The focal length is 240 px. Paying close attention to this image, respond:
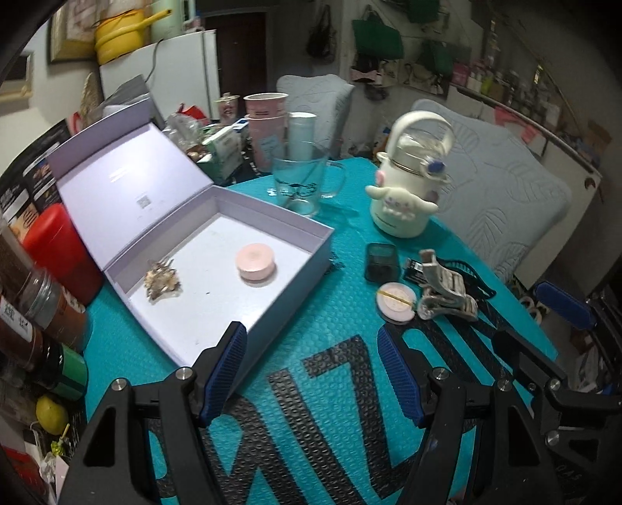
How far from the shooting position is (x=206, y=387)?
0.069 m

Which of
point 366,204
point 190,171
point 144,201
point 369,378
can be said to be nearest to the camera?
point 369,378

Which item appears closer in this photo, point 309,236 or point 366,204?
point 309,236

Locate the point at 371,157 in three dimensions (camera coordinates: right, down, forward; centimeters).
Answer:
(57.0, -98.1, 200.5)

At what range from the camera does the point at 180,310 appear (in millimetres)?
261

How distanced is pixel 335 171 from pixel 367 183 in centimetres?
7.8

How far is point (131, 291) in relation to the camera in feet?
0.897

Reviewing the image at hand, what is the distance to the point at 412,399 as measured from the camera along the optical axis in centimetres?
6.7

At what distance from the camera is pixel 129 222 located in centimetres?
26.6

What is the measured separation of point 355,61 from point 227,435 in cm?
217.0

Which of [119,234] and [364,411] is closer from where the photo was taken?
[364,411]

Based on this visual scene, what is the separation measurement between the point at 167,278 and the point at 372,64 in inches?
81.73

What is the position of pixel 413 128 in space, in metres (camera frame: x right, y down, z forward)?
(0.138, -0.180, 0.261)

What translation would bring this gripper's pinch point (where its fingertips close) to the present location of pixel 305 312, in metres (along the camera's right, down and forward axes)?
(-0.005, 0.022, 0.141)

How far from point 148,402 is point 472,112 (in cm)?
180.1

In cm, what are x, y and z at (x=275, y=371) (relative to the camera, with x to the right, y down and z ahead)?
(-3.5, 11.1, 22.3)

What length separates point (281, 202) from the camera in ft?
1.189

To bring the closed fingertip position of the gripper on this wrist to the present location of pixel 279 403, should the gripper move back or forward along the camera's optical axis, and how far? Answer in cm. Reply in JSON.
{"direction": "forward", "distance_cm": 7.1}

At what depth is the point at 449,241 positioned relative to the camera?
35.9 centimetres

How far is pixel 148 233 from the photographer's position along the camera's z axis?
27.8 cm

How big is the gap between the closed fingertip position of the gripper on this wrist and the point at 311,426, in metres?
0.132

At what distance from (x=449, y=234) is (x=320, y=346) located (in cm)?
30.0

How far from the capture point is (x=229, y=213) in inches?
14.82

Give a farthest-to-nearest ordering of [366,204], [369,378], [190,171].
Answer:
[366,204] > [190,171] > [369,378]

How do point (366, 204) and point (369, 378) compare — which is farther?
point (366, 204)

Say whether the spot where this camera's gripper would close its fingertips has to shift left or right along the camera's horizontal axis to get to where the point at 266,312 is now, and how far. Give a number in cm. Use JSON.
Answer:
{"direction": "left", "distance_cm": 3.8}

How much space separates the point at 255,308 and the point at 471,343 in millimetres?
273
